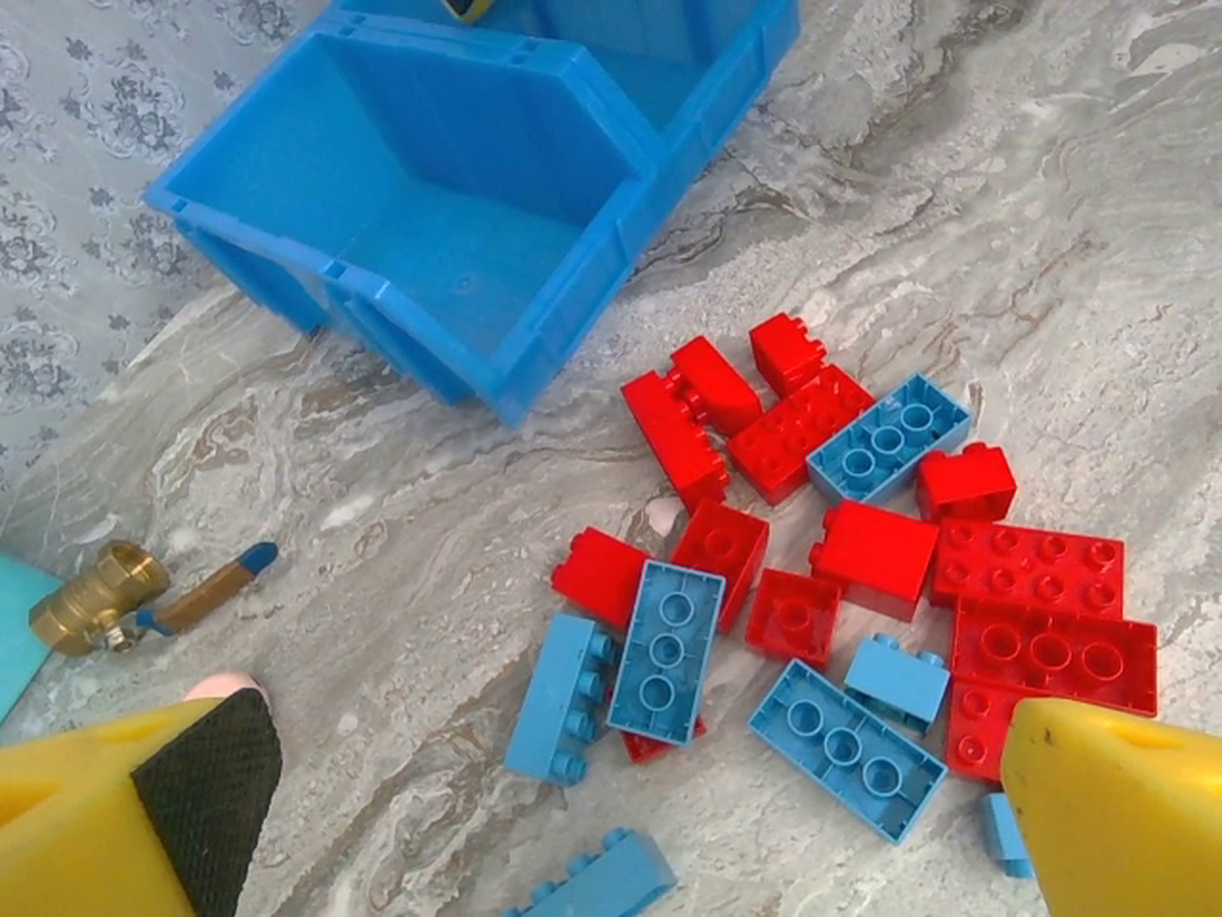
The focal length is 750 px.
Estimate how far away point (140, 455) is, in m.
0.48
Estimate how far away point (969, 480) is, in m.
0.29
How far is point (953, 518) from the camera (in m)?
0.30
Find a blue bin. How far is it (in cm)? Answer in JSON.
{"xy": [434, 190], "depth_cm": 51.4}
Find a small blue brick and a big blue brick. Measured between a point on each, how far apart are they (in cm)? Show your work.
Small blue brick: pixel (867, 463), depth: about 32.2 cm
Big blue brick: pixel (669, 648), depth: about 28.8 cm
Gap across the image: about 11.3 cm
Depth gap = 32.2 - 28.8 = 3.4 cm
Straight-line distance = sqrt(gap across the image^2 + depth gap^2) = sqrt(11.3^2 + 3.4^2) = 11.8 cm
